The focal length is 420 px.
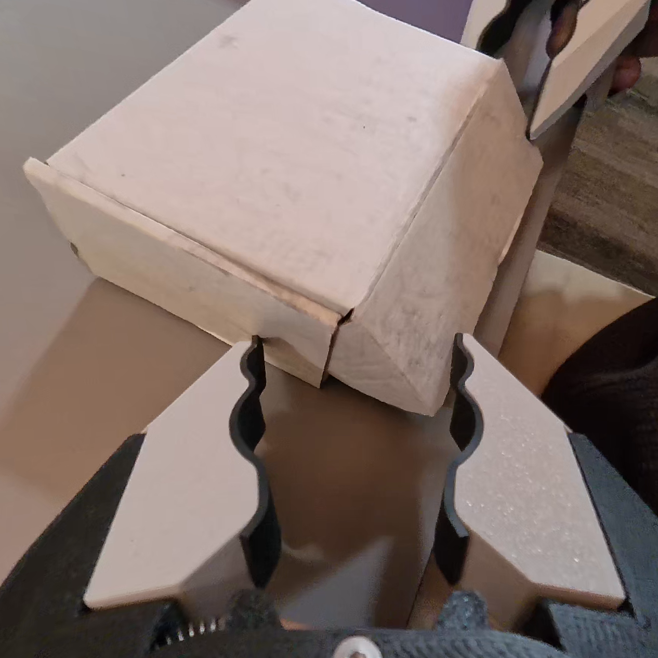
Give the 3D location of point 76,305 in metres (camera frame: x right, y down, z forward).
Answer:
(-0.099, -0.007, 0.178)

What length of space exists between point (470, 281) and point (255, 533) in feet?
0.428

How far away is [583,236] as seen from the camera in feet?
4.231

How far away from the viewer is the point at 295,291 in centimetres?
12.6

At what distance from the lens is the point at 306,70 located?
17.4 centimetres

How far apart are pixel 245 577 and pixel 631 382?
231 mm

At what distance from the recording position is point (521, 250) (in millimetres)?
221

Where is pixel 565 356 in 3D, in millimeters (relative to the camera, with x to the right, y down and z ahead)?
(168, 20, 280)

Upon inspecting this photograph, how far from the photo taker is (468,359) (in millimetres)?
116

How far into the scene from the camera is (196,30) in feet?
0.906

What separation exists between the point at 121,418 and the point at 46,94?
176 millimetres

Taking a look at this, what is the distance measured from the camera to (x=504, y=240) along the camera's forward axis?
7.47 inches

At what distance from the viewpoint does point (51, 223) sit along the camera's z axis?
7.74 inches

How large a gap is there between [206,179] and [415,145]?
0.073m

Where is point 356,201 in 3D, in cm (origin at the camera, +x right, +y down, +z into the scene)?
(1.0, -3.9, 14.0)

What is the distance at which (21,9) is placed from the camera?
0.263 meters

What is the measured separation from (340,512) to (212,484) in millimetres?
84
